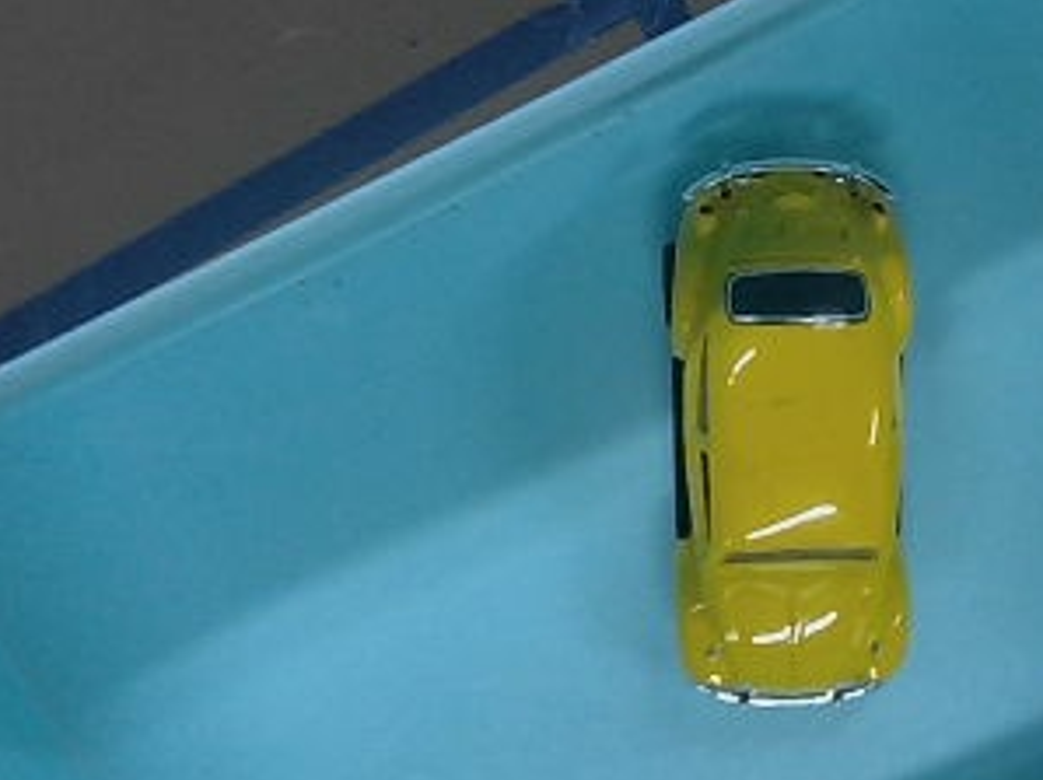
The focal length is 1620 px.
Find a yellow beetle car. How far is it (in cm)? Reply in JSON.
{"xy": [785, 260], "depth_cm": 29.8}
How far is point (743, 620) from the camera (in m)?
0.32
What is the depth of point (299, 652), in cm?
34.6
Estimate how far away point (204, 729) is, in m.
0.35
